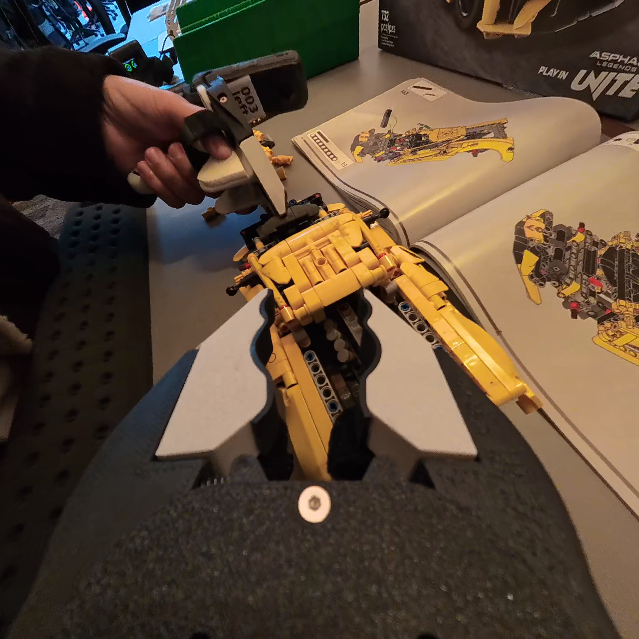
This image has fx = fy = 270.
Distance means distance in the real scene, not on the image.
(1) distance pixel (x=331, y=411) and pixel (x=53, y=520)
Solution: 185 mm
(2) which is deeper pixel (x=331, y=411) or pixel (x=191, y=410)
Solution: pixel (x=331, y=411)
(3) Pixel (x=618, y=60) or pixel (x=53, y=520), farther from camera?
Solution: pixel (x=618, y=60)
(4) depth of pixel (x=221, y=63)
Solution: 404 mm
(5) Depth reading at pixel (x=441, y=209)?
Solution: 217 mm
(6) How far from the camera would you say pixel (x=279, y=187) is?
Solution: 214 mm
